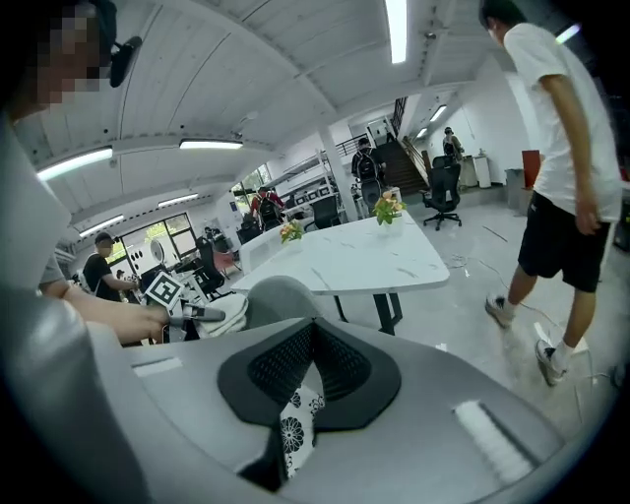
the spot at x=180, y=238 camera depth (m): 4.36
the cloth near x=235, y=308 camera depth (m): 0.35
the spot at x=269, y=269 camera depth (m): 0.61
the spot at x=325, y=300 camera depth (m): 1.45
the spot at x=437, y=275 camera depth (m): 0.23
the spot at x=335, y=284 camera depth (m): 0.34
